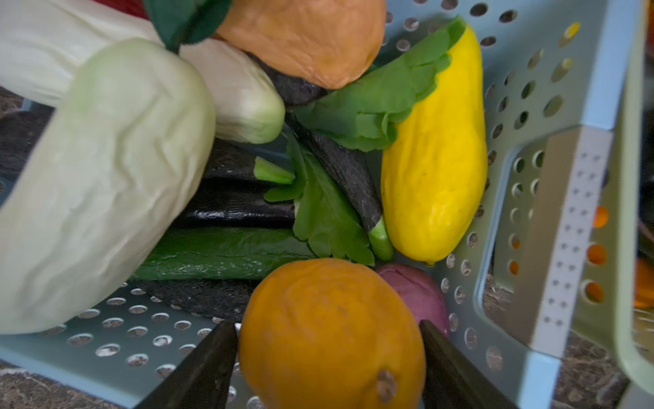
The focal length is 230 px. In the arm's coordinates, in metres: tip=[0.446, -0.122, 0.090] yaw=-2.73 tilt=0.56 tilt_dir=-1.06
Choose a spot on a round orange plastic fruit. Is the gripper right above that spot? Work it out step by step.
Round orange plastic fruit: at (329, 354)
Going straight down, the gripper lands at: (322, 337)
Offset right in the picture ~ 0.004 m
Offset up in the picture ~ 0.007 m (as if seen from straight overhead; perspective puts the point's pixel below the landing spot)
Picture right, in the arm's axes = (cos(yaw), sin(yaw)) = (cos(-2.73), sin(-2.73)) = (-0.916, -0.400)
Picture up, in the arm's axes = (-sin(yaw), cos(yaw)) = (0.400, -0.916)
Move = offset right * picture right + offset up * picture up = 0.004 * (-0.916, -0.400) + 0.007 * (0.400, -0.916) = (-0.001, -0.008) m
Goal = tip + move = (0.446, -0.122) + (-0.001, -0.008) = (0.445, -0.130) m
Distance to move = sqrt((-0.001)**2 + (-0.008)**2) = 0.008 m
Lined up (within 0.02 m)? 0.008 < 0.02, so yes
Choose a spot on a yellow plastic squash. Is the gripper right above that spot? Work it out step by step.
Yellow plastic squash: at (435, 160)
Going straight down, the gripper lands at: (322, 337)
Offset right in the picture ~ 0.056 m
Offset up in the picture ~ 0.073 m
Picture right, in the arm's axes = (cos(yaw), sin(yaw)) = (cos(-2.73), sin(-2.73)) = (-0.916, -0.400)
Picture up, in the arm's axes = (-sin(yaw), cos(yaw)) = (0.400, -0.916)
Move = offset right * picture right + offset up * picture up = 0.056 * (-0.916, -0.400) + 0.073 * (0.400, -0.916) = (-0.022, -0.089) m
Goal = tip + move = (0.446, -0.122) + (-0.022, -0.089) = (0.424, -0.211) m
Distance to move = sqrt((-0.022)**2 + (-0.089)**2) = 0.092 m
Lined up (within 0.02 m)? 0.092 >= 0.02, so no
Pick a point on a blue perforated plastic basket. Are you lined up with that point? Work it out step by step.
Blue perforated plastic basket: at (566, 88)
Going straight down, the gripper lands at: (322, 337)
Offset right in the picture ~ 0.100 m
Offset up in the picture ~ 0.094 m
Picture right, in the arm's axes = (cos(yaw), sin(yaw)) = (cos(-2.73), sin(-2.73)) = (-0.916, -0.400)
Picture up, in the arm's axes = (-sin(yaw), cos(yaw)) = (0.400, -0.916)
Move = offset right * picture right + offset up * picture up = 0.100 * (-0.916, -0.400) + 0.094 * (0.400, -0.916) = (-0.054, -0.126) m
Goal = tip + move = (0.446, -0.122) + (-0.054, -0.126) = (0.392, -0.248) m
Distance to move = sqrt((-0.054)**2 + (-0.126)**2) = 0.137 m
Lined up (within 0.02 m)? 0.137 >= 0.02, so no
